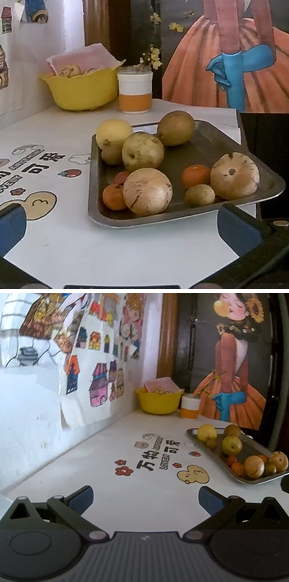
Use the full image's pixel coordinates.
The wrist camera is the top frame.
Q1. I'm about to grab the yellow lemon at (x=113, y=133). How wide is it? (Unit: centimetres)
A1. 5 centimetres

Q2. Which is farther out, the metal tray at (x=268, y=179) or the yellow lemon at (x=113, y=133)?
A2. the yellow lemon

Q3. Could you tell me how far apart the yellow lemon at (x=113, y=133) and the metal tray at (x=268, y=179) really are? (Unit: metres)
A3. 0.22 metres

